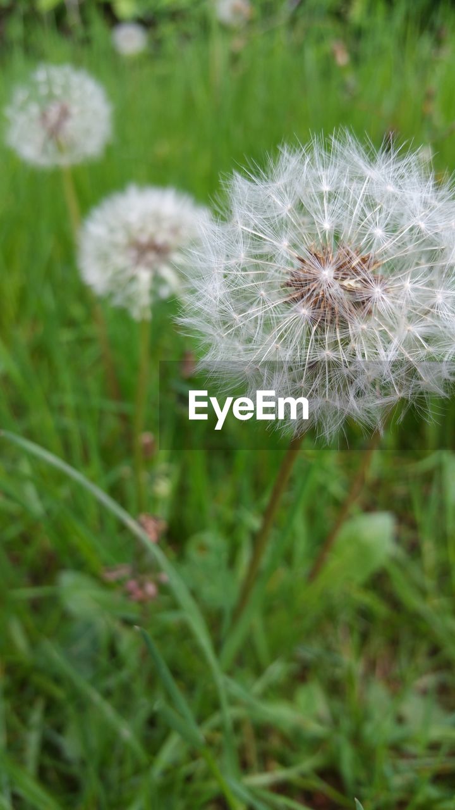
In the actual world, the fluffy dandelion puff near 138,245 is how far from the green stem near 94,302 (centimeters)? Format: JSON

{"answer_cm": 4.8}

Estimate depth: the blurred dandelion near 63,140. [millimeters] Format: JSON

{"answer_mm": 432}

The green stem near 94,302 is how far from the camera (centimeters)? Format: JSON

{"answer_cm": 41.7}

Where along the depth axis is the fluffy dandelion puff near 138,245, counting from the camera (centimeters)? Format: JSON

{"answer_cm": 37.6}

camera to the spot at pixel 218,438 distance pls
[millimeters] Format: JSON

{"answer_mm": 407}

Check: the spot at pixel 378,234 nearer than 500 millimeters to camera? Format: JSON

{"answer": true}

